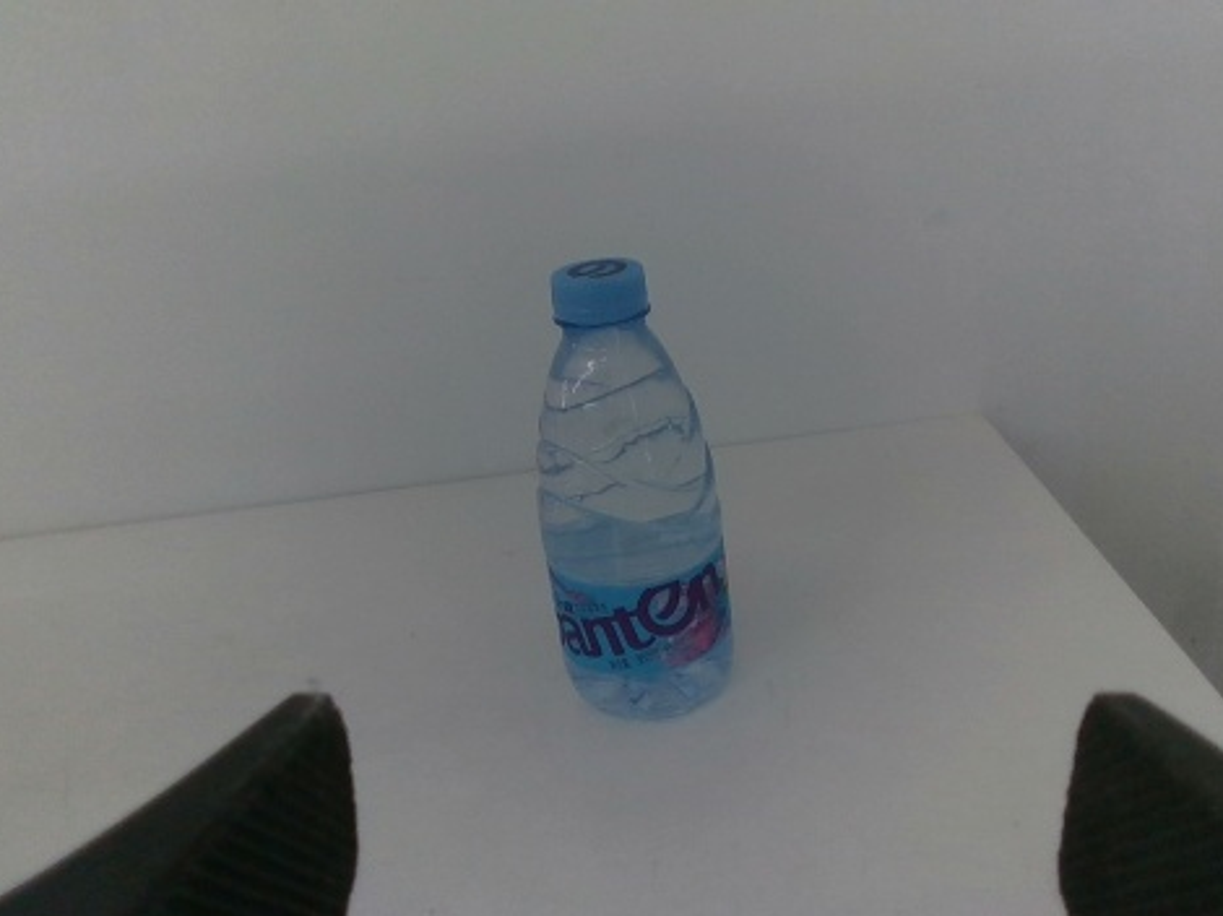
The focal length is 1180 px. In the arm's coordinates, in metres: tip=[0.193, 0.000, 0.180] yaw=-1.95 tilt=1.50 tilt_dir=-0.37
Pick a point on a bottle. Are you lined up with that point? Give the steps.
Bottle: pixel (628, 482)
Going straight down, the gripper lands: below the picture
Gap right in the picture ≈ -0.021 m
Gap up in the picture ≈ 0.262 m
Picture right, in the arm's axes = (cos(yaw), sin(yaw)) = (cos(-1.95), sin(-1.95)) = (-0.370, -0.929)
Picture up, in the arm's axes = (-sin(yaw), cos(yaw)) = (0.929, -0.370)
Move = gap right × picture right + gap up × picture up = -0.021 × (-0.370, -0.929) + 0.262 × (0.929, -0.370) = (0.251, -0.077) m
New position = tip + move = (0.193, 0.000) + (0.251, -0.077) = (0.444, -0.077) m
Distance to move = √(0.251² + (-0.077)²) = 0.263 m
Lined up (within 0.02 m)? 0.263 ≥ 0.02, so no
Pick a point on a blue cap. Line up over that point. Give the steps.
Blue cap: pixel (599, 287)
Going straight down, the gripper lands: below the picture
Gap right in the picture ≈ -0.025 m
Gap up in the picture ≈ 0.271 m
Picture right, in the arm's axes = (cos(yaw), sin(yaw)) = (cos(-1.95), sin(-1.95)) = (-0.370, -0.929)
Picture up, in the arm's axes = (-sin(yaw), cos(yaw)) = (0.929, -0.370)
Move = gap right × picture right + gap up × picture up = -0.025 × (-0.370, -0.929) + 0.271 × (0.929, -0.370) = (0.261, -0.077) m
New position = tip + move = (0.193, 0.000) + (0.261, -0.077) = (0.454, -0.077) m
Distance to move = √(0.261² + (-0.077)²) = 0.272 m
Lined up before the move (within 0.02 m)? 0.272 ≥ 0.02, so no
